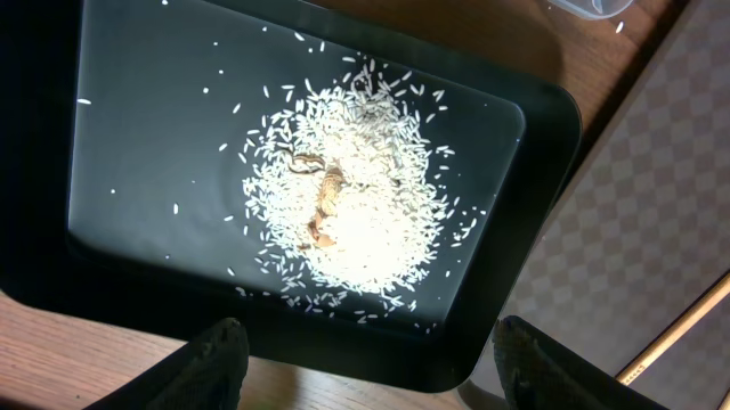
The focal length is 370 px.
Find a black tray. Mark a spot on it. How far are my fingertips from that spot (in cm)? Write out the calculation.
Where the fingertips would meet: at (363, 336), depth: about 9.5 cm
Black tray: at (153, 294), depth: about 23.0 cm
Forward = object depth - fingertip depth = 23.0 - 9.5 = 13.5 cm
Right of the fingertips: about -13.3 cm
Down from the fingertips: about 2.2 cm
Straight-line distance = sqrt(forward^2 + right^2 + down^2) = sqrt(13.5^2 + (-13.3)^2 + 2.2^2) = 19.1 cm
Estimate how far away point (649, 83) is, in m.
0.21
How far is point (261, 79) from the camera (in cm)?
20.1
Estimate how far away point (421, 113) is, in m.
0.21
